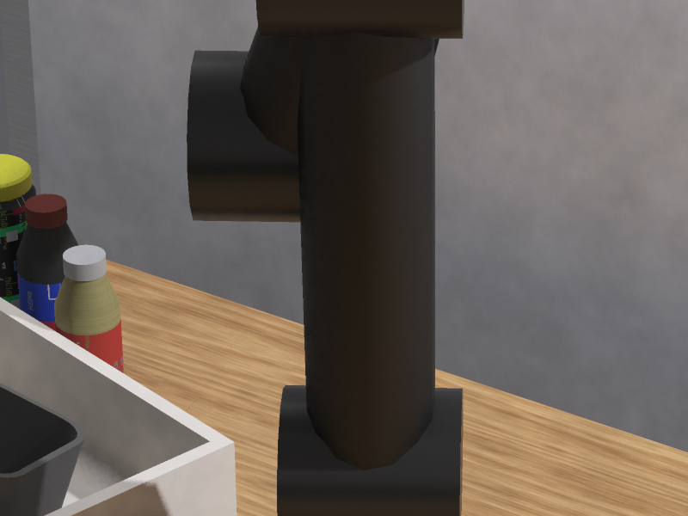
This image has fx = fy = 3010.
[request] How far does the camera sit from point x=472, y=143?
[reply] 2.32 m.
[request] Where along the depth axis is point x=667, y=443, counting from the camera?
[reply] 2.32 m.
[request] Who's closer to the camera, point x=70, y=285 or point x=20, y=16?
[reply] Point x=70, y=285.
[request] what is distance of point x=251, y=29 to the camera
[reply] 2.40 m.
[request] Is point x=494, y=439 more than 0.9 m from where the picture was taken?
[reply] Yep.
[request] Please compute the straight-line distance between point x=251, y=29 and point x=18, y=182.
[reply] 0.30 m.
[request] Between point x=20, y=16 and point x=472, y=143, how far is it?
[reply] 2.65 m.
[request] Quick one: depth of point x=18, y=182?
[reply] 2.19 m.
